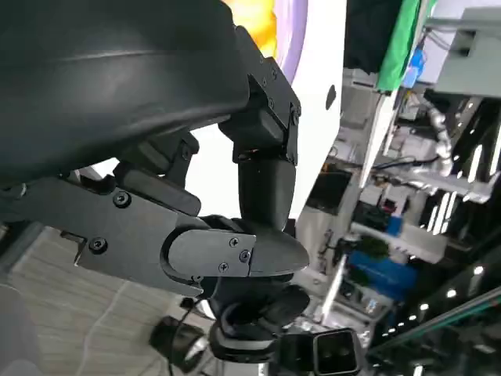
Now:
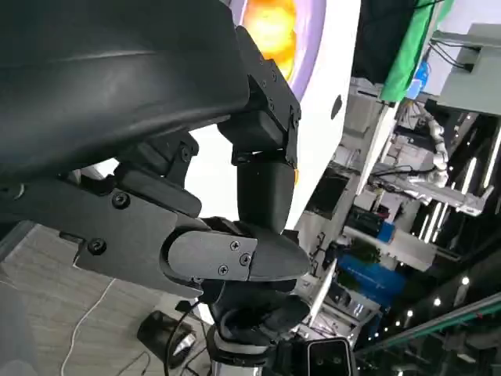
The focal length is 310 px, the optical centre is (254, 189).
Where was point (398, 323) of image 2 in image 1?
[412, 318]
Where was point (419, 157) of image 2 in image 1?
[423, 148]
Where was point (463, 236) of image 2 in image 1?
[473, 226]
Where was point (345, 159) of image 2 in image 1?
[347, 154]
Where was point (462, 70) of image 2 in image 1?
[458, 54]
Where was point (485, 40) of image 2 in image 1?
[480, 22]
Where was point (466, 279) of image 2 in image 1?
[478, 269]
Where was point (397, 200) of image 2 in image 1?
[403, 193]
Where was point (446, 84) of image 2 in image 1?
[443, 70]
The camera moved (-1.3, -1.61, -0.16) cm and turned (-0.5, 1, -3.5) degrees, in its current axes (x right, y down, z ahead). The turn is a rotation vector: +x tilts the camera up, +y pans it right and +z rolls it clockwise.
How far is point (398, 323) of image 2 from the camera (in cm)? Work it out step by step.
In image 1: (412, 318)
Lens distortion: small
Without the rotation = (412, 318) rotated by (0.5, -1, 3.5) degrees = (397, 323)
Parallax in x = 397 − 398 = -1 px, too small to triangulate
Estimated depth ≈ 433.8 cm
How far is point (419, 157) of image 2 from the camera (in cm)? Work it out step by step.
In image 1: (423, 148)
Lens distortion: small
Without the rotation = (423, 148) rotated by (0.5, -1, 3.5) degrees = (418, 156)
Parallax in x = 418 − 419 = -1 px, too small to triangulate
Estimated depth ≈ 383.1 cm
